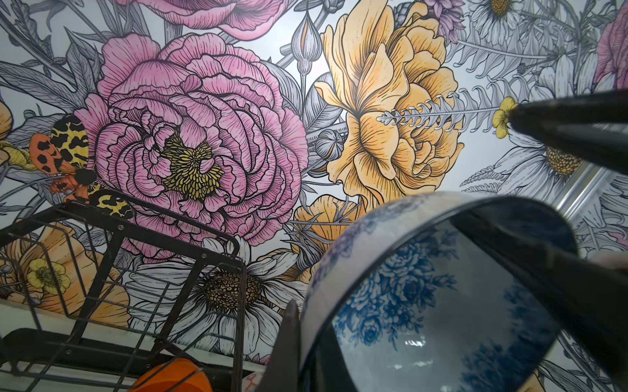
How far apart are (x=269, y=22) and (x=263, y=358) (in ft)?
1.95

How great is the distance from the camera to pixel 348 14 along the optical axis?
1.111ft

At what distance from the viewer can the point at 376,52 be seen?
14.17 inches

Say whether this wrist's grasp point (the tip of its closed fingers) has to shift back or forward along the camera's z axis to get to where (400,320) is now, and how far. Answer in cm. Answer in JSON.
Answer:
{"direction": "forward", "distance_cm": 3.3}

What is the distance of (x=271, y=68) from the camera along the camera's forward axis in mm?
338

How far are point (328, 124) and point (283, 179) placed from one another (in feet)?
0.38

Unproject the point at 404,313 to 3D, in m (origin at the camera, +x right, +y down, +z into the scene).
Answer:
(0.057, 0.067, 0.127)

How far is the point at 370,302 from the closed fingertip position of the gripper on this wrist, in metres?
0.05

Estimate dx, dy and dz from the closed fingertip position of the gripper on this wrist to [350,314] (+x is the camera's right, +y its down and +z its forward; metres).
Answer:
(0.025, 0.013, 0.026)

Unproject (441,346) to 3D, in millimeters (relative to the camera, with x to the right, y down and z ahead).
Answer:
(74, 80, 120)

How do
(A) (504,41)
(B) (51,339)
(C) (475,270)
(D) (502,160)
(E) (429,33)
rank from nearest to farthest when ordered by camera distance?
(C) (475,270) < (B) (51,339) < (E) (429,33) < (A) (504,41) < (D) (502,160)

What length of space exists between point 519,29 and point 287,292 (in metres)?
0.62

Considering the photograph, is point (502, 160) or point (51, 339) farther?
point (502, 160)

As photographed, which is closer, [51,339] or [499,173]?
[51,339]

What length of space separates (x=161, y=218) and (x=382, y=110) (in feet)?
1.35

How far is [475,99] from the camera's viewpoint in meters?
0.41

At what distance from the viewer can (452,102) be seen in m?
0.40

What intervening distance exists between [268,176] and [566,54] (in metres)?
0.60

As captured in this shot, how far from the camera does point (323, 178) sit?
39.7 cm

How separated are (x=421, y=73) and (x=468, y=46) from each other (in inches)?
3.74

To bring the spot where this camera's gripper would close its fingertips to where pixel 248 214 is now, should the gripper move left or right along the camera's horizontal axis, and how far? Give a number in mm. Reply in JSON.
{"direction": "left", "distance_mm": 102}

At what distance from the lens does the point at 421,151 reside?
0.42 meters

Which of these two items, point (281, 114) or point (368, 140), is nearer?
point (281, 114)

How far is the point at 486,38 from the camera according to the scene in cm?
38.5

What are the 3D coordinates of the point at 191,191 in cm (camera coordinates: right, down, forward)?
(-18.8, 0.4, 36.2)

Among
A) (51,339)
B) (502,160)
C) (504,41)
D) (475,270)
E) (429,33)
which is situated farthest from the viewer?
(502,160)

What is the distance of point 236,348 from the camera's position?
0.630 feet
